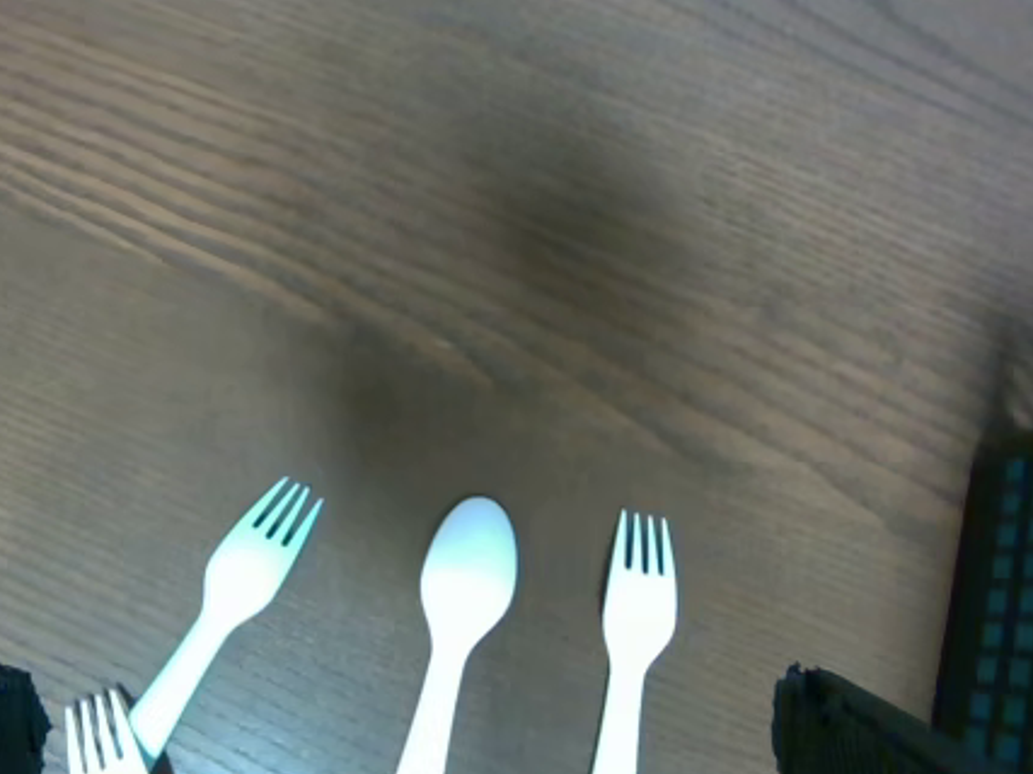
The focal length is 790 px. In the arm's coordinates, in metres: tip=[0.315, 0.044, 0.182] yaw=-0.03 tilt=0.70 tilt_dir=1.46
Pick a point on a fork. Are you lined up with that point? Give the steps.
Fork: at (252, 562)
Where the gripper would land if it went straight down: (362, 654)
Error right in the image ≈ -0.039 m
Error up in the image ≈ 0.031 m
Image right, in the arm's axes = (cos(yaw), sin(yaw)) = (cos(-0.03), sin(-0.03)) = (1.000, -0.030)
Image up, in the arm's axes = (-sin(yaw), cos(yaw)) = (0.030, 1.000)
Move = error right * image right + error up * image up = -0.039 * (1.000, -0.030) + 0.031 * (0.030, 1.000) = (-0.038, 0.032) m
Target = tip + move = (0.315, 0.044) + (-0.038, 0.032) = (0.277, 0.076) m
Length of the move = sqrt((-0.038)^2 + 0.032^2) = 0.050 m
Lined up (within 0.02 m)? 0.050 >= 0.02, so no
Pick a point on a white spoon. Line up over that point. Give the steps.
White spoon: at (472, 555)
Where the gripper would land if it went straight down: (362, 654)
Error right in the image ≈ 0.039 m
Error up in the image ≈ 0.034 m
Image right, in the arm's axes = (cos(yaw), sin(yaw)) = (cos(-0.03), sin(-0.03)) = (1.000, -0.030)
Image up, in the arm's axes = (-sin(yaw), cos(yaw)) = (0.030, 1.000)
Move = error right * image right + error up * image up = 0.039 * (1.000, -0.030) + 0.034 * (0.030, 1.000) = (0.040, 0.033) m
Target = tip + move = (0.315, 0.044) + (0.040, 0.033) = (0.355, 0.077) m
Length of the move = sqrt(0.040^2 + 0.033^2) = 0.052 m
Lined up before moving (within 0.02 m)? 0.052 >= 0.02, so no
